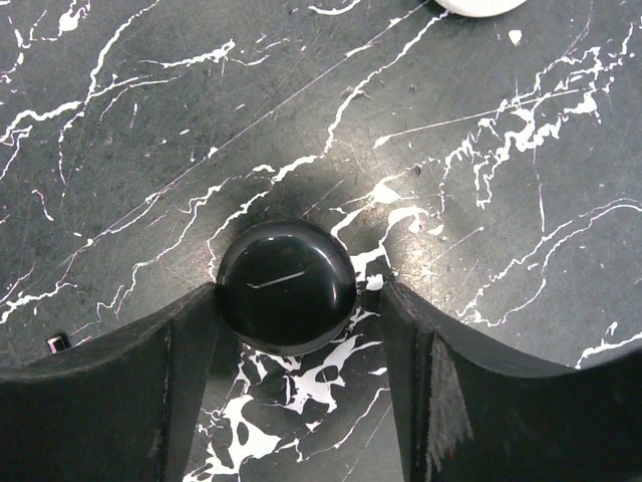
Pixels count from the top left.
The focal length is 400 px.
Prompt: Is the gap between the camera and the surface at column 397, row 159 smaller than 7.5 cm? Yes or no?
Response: no

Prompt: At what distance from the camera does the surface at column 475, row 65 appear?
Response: 14 cm

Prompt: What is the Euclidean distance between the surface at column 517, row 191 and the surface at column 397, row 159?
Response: 5 cm

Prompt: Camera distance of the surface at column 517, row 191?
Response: 15 cm

